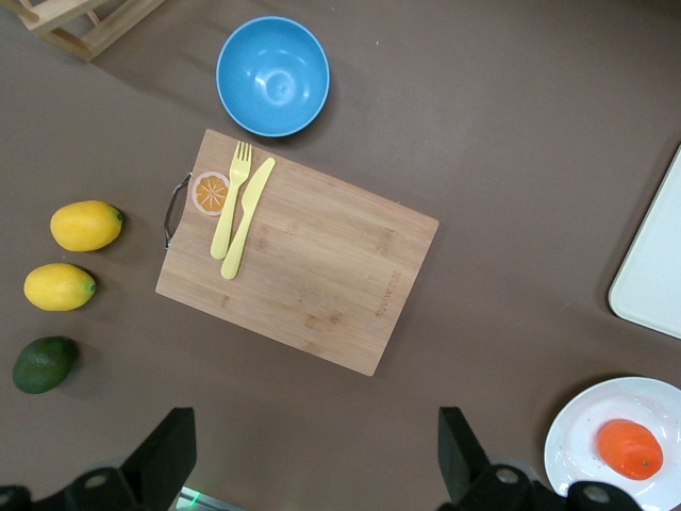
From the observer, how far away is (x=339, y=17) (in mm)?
516

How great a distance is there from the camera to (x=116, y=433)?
62.1 cm

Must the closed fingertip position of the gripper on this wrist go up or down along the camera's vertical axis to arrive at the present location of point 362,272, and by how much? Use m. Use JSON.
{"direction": "up", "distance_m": 0.046}

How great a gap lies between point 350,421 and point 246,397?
157 mm

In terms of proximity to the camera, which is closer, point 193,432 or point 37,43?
point 193,432

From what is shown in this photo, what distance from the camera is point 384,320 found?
566 mm

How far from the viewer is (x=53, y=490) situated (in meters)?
0.640

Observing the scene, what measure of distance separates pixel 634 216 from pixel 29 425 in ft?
3.032

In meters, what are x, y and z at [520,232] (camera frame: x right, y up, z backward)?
(0.238, 0.037, -0.553)

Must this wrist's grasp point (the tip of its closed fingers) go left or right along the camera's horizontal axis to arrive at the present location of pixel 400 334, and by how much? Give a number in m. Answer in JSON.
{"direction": "right", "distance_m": 0.090}

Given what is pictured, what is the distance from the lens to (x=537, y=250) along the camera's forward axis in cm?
55.7

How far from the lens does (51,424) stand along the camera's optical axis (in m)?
0.622

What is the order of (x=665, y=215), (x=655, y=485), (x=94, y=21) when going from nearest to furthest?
1. (x=94, y=21)
2. (x=665, y=215)
3. (x=655, y=485)

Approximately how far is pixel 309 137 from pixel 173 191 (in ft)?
0.644

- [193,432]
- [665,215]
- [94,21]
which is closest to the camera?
[193,432]

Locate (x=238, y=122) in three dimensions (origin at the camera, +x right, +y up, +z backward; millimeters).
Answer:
(-126, 164, -492)

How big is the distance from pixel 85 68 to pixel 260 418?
53.6 cm

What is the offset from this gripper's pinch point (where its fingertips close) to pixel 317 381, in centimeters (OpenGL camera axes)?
(-2.8, -11.3, -43.2)

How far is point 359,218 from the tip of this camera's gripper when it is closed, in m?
0.398

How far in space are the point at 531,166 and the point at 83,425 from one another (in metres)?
0.747

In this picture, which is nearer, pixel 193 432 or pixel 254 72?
pixel 193 432

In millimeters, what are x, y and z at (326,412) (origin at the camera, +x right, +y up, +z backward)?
(-26, -223, -604)

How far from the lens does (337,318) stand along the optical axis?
56.8 centimetres

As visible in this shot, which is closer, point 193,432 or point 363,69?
point 193,432

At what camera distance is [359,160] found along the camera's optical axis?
545 millimetres

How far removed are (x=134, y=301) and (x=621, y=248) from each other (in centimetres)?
68.0

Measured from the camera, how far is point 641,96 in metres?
0.520
